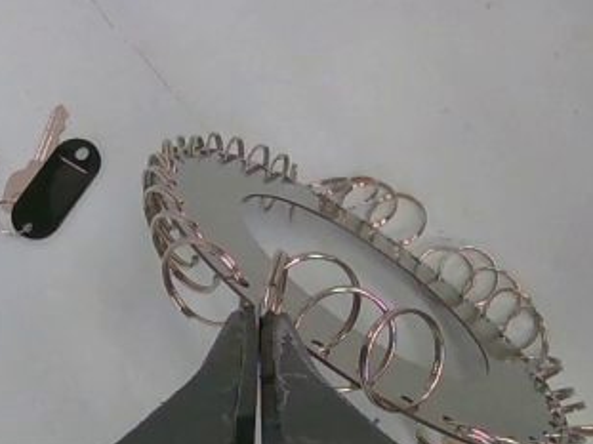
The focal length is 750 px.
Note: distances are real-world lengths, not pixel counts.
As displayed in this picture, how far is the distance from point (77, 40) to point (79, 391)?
0.163m

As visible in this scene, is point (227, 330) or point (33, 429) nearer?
point (227, 330)

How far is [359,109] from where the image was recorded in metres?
0.312

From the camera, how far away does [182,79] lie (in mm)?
329

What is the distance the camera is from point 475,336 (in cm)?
26.7

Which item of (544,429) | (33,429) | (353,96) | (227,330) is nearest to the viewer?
(227,330)

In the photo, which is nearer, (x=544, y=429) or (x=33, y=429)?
(x=544, y=429)

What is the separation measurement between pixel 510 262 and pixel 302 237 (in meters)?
0.079

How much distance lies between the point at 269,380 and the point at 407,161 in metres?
0.204

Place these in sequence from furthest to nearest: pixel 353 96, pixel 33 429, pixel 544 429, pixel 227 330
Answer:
pixel 353 96 > pixel 33 429 > pixel 544 429 > pixel 227 330

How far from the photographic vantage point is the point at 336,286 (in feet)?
0.911

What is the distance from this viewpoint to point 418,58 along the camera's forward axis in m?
0.318

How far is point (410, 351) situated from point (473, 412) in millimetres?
31

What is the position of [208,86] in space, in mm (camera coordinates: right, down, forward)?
(-38, -59, 325)

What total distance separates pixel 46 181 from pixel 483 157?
18.0 cm

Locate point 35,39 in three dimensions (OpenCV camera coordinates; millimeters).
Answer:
(-123, -86, 347)

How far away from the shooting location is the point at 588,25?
12.35 inches

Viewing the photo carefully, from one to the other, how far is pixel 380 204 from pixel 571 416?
10.3 cm

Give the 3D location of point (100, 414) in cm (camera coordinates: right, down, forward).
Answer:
(-7.4, 7.3, 27.7)

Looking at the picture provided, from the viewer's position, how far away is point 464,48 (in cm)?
31.7

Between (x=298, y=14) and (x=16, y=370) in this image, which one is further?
(x=298, y=14)

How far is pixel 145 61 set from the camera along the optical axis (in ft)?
1.098

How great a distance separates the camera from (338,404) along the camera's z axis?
0.318 ft
